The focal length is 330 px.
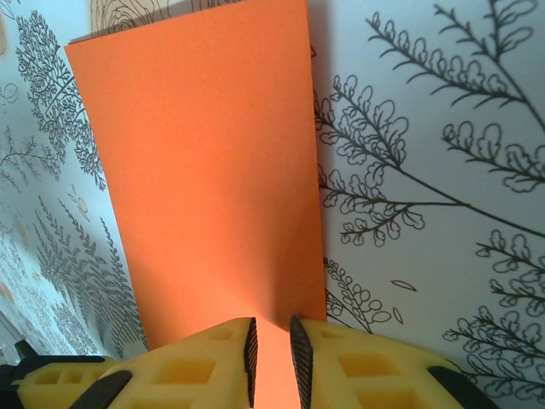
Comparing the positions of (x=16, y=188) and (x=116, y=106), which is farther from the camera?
(x=16, y=188)

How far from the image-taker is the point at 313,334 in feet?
0.252

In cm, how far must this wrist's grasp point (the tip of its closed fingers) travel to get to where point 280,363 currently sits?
1.6

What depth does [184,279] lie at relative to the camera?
118 mm

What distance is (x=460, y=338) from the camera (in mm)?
64

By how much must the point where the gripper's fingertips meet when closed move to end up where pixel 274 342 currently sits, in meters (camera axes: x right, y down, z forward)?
(-0.001, 0.006, 0.006)

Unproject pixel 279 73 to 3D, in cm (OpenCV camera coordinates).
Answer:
(0.1, -2.6, 6.7)

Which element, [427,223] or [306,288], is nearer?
[427,223]

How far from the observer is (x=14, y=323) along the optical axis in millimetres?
414

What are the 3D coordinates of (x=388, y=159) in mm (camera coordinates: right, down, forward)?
(21, -8, 61)

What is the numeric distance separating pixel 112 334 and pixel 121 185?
0.115 meters

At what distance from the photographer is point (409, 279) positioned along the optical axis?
67 millimetres

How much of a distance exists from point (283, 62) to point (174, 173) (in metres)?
0.050

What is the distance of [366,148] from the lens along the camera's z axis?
0.063 m

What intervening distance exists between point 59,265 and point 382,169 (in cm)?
22.2

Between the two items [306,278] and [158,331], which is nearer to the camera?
[306,278]

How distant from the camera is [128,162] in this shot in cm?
11.4

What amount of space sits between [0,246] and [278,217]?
339mm

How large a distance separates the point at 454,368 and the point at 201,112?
80 millimetres

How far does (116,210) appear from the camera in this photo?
132 mm

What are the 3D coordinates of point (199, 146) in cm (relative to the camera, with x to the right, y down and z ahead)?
(-2.0, -1.5, 8.9)

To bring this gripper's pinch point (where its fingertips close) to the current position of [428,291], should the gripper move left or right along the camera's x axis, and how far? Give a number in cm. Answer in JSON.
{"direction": "right", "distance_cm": 2.9}

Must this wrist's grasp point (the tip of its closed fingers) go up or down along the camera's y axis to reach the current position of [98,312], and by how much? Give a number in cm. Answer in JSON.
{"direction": "down", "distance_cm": 2.8}

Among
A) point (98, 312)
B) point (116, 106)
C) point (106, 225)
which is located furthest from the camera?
point (98, 312)

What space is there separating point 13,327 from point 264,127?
1.718ft

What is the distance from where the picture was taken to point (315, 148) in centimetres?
6.9

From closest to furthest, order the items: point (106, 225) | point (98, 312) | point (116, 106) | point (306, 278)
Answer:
point (306, 278)
point (116, 106)
point (106, 225)
point (98, 312)
